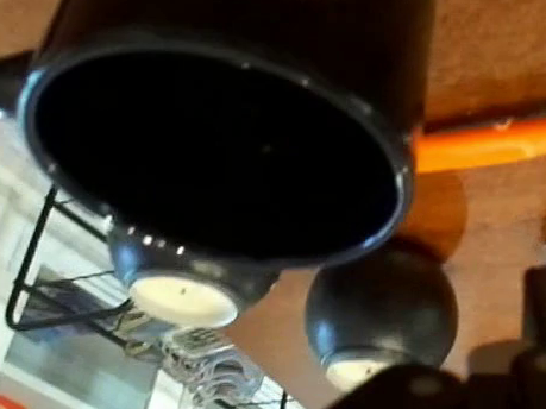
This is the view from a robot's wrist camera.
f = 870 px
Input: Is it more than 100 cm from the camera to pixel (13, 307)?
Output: yes
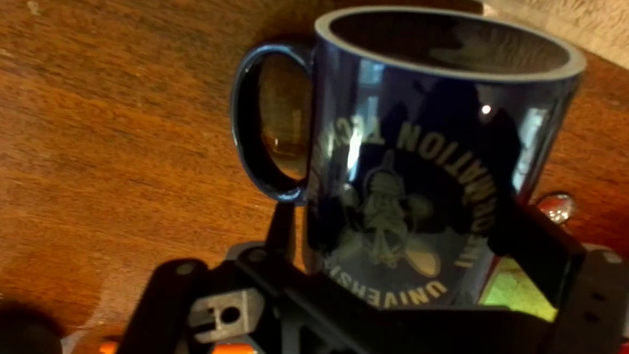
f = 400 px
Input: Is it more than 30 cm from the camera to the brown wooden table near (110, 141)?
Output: no
